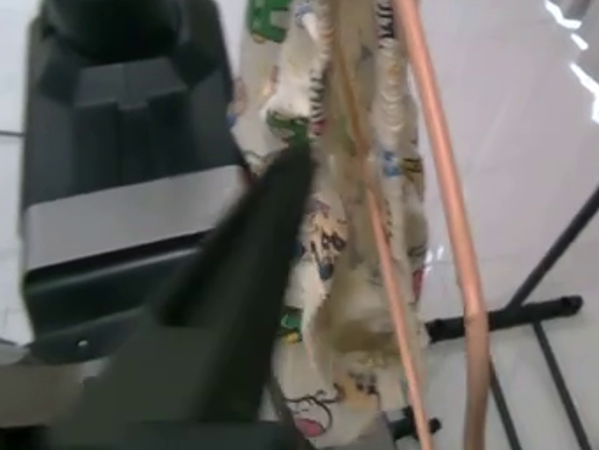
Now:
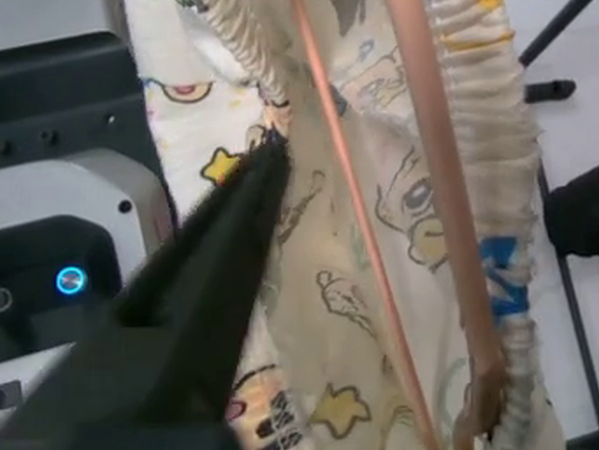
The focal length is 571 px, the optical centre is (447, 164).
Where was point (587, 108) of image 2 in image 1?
[596, 321]
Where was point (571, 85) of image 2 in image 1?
[579, 300]
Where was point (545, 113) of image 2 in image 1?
[555, 329]
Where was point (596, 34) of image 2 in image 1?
out of view
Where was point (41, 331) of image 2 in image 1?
out of view
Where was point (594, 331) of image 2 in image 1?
out of view
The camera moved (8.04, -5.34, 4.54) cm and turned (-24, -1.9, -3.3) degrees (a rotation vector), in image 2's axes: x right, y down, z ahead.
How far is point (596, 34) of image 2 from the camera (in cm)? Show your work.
Match in image 1: out of view, so can't triangulate
Estimated depth ~ 133.0 cm
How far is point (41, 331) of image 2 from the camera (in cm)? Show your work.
Match in image 1: out of view, so can't triangulate
Estimated depth ~ 31.6 cm
